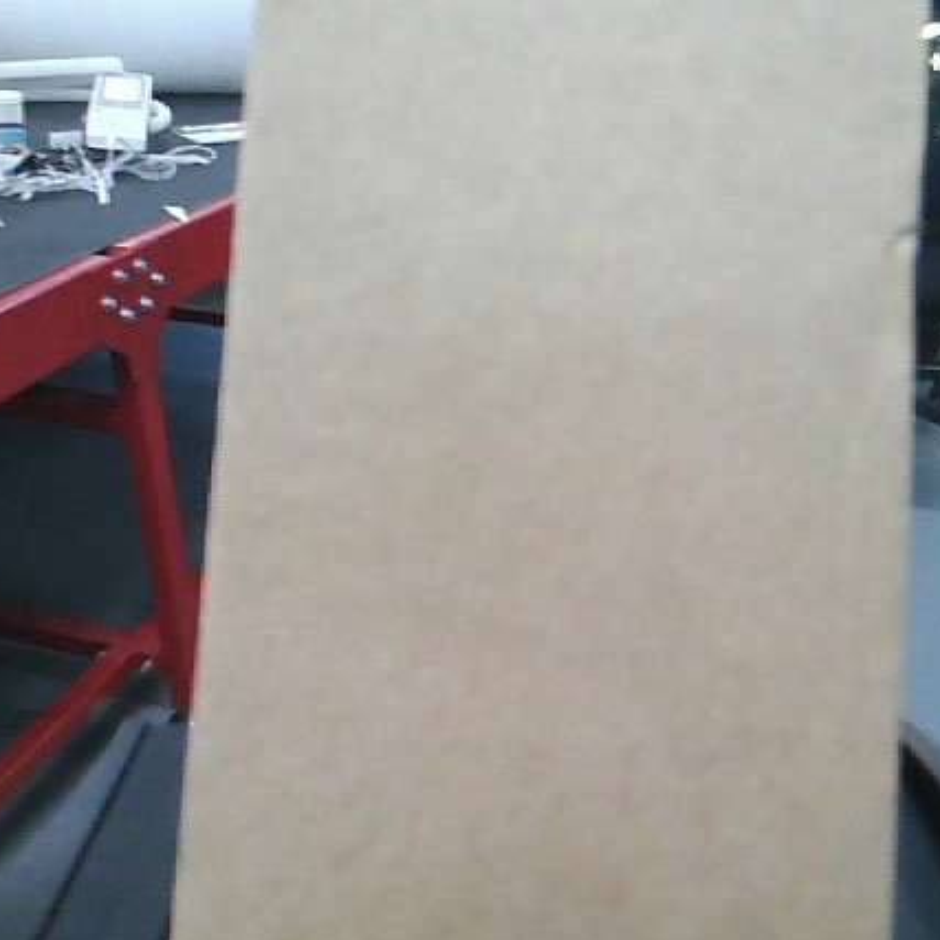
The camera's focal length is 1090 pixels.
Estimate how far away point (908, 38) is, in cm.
7.6
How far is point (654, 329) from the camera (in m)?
0.077
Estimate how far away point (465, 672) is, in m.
0.078
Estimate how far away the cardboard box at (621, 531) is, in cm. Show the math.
Actual size ≈ 5.0 cm
Edges: (209, 514), (906, 543)
Apparent size = √((906 − 209)² + (543 − 514)²) = 698 px
Distance = focal length × actual size ÷ apparent size = 1090 × 5.0 ÷ 698 = 7.8 cm
